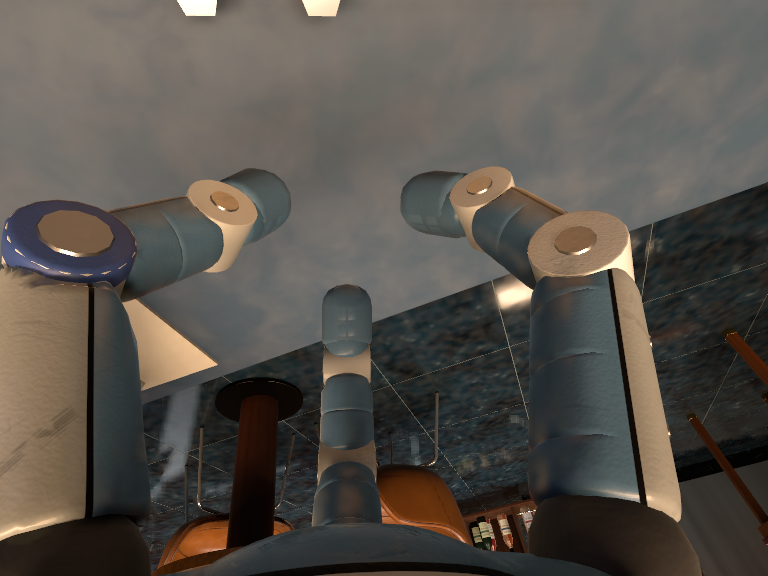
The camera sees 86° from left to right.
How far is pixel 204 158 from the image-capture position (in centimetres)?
28.3

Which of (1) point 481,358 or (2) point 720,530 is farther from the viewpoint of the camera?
(2) point 720,530

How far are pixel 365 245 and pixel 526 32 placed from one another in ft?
0.623

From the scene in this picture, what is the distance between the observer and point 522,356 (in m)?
2.023

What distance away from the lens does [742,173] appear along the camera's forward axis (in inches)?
14.21

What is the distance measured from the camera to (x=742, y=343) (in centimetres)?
204.9

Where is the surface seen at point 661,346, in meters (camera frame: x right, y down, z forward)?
(1.438, 0.303, 2.148)

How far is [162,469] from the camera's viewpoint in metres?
2.343

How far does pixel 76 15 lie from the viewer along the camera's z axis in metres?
0.218

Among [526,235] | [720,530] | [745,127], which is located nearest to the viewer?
[526,235]

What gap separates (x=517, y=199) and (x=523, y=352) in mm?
2037

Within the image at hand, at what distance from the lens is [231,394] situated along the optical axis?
73.32 inches

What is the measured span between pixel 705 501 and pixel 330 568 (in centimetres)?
486.5

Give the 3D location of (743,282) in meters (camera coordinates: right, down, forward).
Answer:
(1.596, -0.024, 1.840)

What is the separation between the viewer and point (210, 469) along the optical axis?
95.74 inches

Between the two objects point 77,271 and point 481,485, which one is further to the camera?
point 481,485

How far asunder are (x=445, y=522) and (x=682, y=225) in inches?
56.06

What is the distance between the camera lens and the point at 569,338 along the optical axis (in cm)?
6.4

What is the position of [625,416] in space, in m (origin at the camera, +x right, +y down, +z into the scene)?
(0.032, 0.017, 0.055)

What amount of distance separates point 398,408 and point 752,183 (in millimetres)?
2011

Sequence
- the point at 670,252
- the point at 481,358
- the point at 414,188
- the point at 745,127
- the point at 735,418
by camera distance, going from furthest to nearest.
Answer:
the point at 735,418 > the point at 481,358 > the point at 670,252 > the point at 745,127 > the point at 414,188

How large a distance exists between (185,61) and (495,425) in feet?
8.675

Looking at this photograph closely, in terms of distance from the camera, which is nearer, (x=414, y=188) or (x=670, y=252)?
(x=414, y=188)
